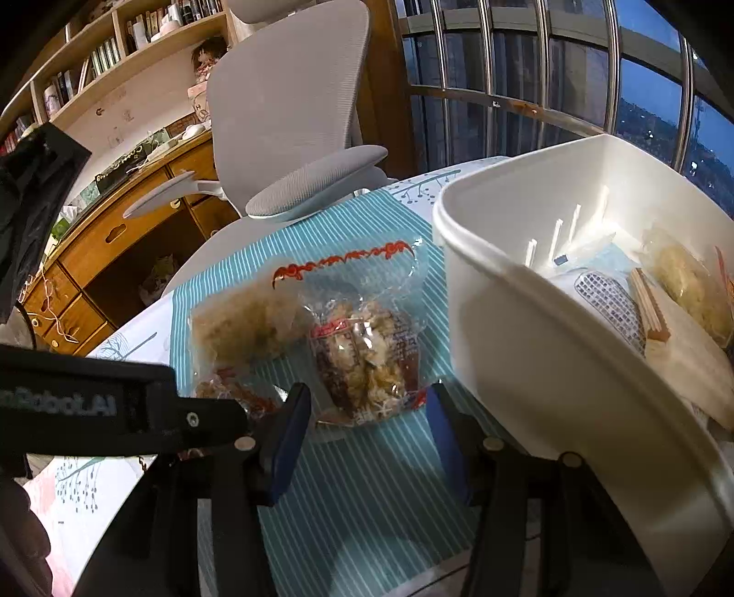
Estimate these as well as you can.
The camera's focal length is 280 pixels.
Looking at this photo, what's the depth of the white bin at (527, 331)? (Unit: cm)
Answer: Roughly 6.1 cm from the viewpoint.
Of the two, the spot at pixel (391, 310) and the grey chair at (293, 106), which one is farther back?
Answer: My answer is the grey chair at (293, 106).
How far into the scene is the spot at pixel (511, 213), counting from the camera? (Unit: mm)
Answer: It's roughly 109 mm from the lens.
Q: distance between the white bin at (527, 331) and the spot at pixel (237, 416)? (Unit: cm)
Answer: Best guess: 10.7 cm.
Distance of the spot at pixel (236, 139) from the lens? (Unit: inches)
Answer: It's roughly 19.9 in from the lens.
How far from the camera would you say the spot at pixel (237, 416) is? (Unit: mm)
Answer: Maybe 101 mm.
